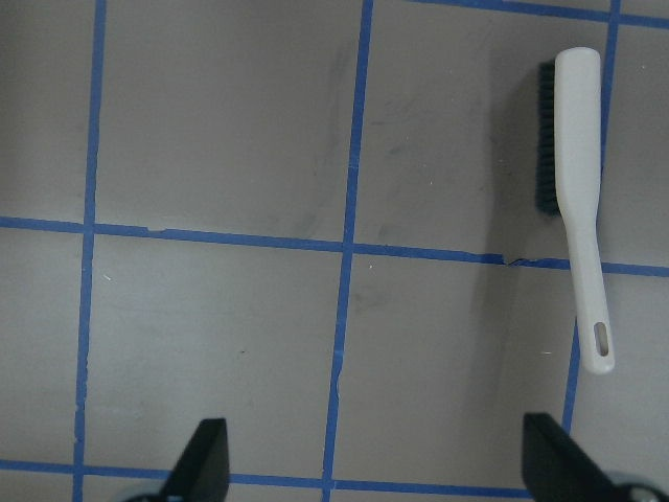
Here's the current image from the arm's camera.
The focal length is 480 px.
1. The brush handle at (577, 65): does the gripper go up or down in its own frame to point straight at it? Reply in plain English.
In the gripper's frame, pointing straight at the brush handle at (577, 65) requires the gripper to move up.
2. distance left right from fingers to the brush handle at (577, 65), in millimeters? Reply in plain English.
With respect to the gripper tips, the lateral displacement of the brush handle at (577, 65) is 192 millimeters to the right.
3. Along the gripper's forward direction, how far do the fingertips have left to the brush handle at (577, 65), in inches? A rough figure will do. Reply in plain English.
The along-axis distance from the fingertips to the brush handle at (577, 65) works out to 11 inches.
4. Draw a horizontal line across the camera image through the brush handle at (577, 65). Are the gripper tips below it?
Yes.
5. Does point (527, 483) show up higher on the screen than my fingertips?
No.
